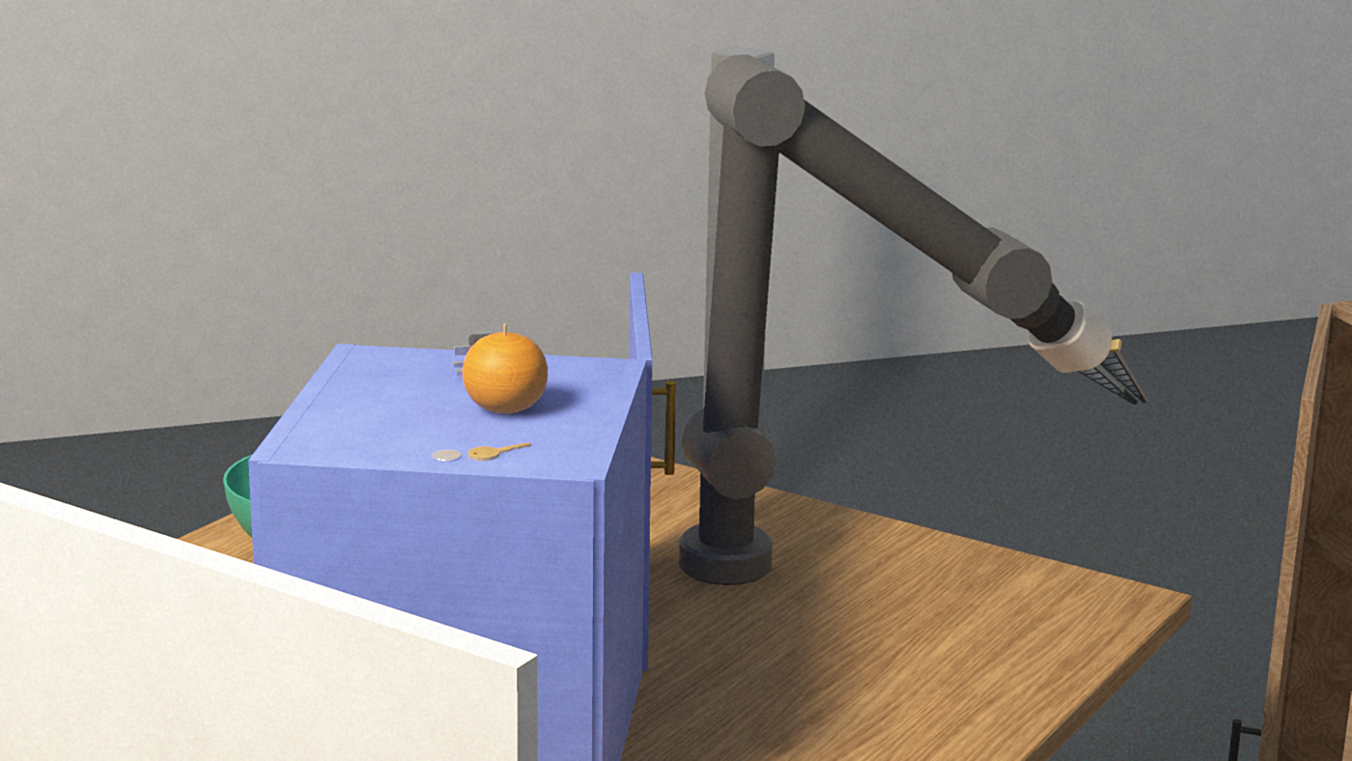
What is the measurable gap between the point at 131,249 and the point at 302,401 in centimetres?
303.2

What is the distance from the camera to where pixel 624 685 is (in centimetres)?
205.3

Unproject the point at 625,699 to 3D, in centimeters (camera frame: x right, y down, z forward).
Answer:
(-4.7, 29.5, 206.8)

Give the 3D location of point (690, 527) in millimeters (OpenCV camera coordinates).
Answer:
(17, 163, 2471)

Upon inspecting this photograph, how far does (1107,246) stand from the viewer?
5.664 metres

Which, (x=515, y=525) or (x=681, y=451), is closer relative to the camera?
(x=515, y=525)

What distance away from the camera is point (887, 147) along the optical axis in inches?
211.60

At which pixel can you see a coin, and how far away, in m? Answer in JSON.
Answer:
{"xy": [446, 455], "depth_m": 1.860}

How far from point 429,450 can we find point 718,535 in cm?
60.6

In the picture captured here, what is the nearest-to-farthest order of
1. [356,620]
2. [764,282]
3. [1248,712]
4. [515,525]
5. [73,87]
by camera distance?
1. [356,620]
2. [515,525]
3. [764,282]
4. [1248,712]
5. [73,87]

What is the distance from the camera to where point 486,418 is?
1948 mm

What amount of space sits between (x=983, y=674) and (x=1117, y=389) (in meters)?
0.472

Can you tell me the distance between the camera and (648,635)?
7.529 ft

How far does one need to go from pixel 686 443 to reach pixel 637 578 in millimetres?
326

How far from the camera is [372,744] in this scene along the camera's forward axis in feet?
4.497

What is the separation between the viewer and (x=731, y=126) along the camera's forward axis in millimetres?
2264

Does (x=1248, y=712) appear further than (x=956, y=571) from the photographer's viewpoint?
Yes

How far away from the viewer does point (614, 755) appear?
2.002 metres
